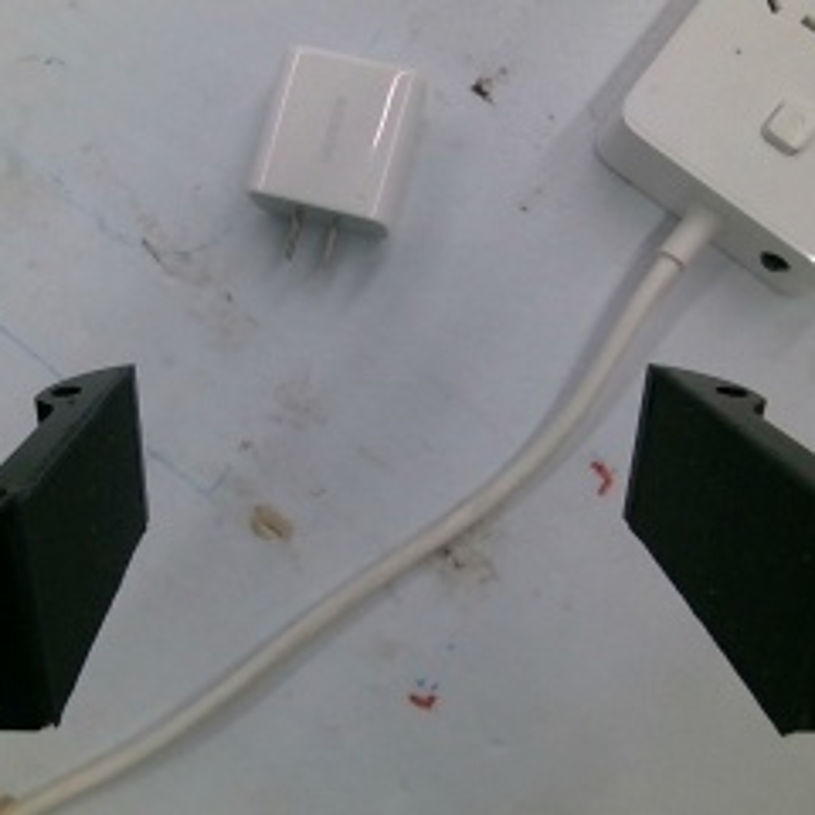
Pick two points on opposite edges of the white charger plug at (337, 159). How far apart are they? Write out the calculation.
Real span ≈ 4.5 cm
Opposite edges: (263, 143), (405, 175)
Apparent span = √((405 - 263)² + (175 - 143)²) = 146 px
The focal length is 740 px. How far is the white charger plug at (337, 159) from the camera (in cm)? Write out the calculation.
Distance = focal length · real span / apparent span = 740 · 4.5 / 146 = 22.8 cm
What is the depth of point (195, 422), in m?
0.257
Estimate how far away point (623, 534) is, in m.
0.240
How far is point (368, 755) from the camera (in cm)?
24.6
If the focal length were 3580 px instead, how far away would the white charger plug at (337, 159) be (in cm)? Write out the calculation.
Distance = focal length · real span / apparent span = 3580 · 4.5 / 146 = 110.3 cm
